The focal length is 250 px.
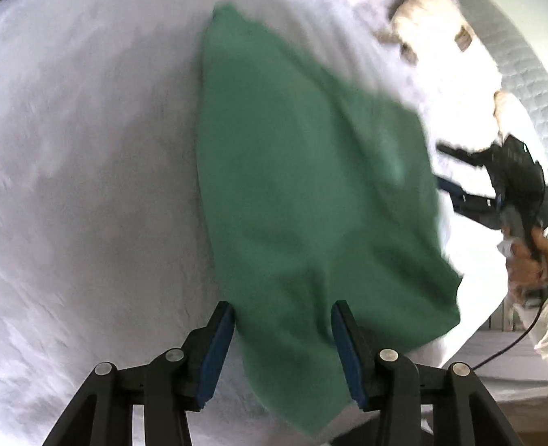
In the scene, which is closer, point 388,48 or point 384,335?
point 384,335

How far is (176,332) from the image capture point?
6.04 inches

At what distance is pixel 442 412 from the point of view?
4.7 centimetres

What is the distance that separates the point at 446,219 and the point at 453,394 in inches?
14.38

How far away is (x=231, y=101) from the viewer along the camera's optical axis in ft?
0.597

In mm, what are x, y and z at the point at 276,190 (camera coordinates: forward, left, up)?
(170, -1, 22)

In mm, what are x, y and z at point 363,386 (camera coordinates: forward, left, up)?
(63, -28, -52)

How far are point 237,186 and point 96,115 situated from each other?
0.145 meters

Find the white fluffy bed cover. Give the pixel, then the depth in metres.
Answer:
(77, 192), 0.144 metres

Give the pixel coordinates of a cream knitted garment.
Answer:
[431, 33]

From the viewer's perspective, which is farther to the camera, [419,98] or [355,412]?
[419,98]

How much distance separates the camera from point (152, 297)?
0.153 metres

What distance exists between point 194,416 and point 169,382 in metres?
0.127

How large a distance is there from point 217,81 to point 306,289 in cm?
18.2

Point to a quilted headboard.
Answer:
(541, 99)

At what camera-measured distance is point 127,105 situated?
0.173 metres

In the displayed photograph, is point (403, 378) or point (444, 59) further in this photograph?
point (444, 59)

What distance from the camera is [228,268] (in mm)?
159

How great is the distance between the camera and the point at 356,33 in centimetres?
36.6

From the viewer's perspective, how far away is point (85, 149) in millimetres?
152

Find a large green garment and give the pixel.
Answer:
(305, 192)
